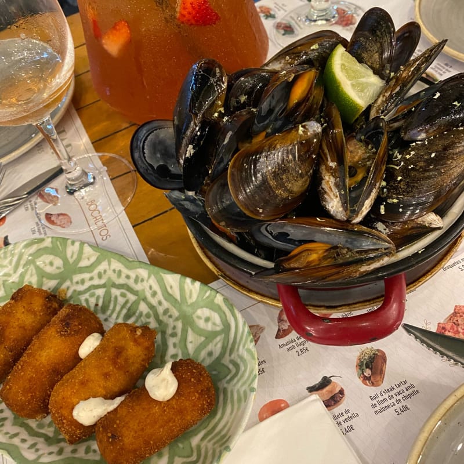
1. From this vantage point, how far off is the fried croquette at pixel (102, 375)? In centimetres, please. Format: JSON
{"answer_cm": 37.9}
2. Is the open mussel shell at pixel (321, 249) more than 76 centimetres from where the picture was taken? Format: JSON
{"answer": false}
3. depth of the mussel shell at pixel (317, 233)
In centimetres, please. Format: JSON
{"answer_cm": 33.6}
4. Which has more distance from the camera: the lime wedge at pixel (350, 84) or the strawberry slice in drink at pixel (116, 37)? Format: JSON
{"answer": "strawberry slice in drink"}
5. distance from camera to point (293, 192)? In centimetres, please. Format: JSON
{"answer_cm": 34.4}
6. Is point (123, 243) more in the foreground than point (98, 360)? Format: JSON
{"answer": false}
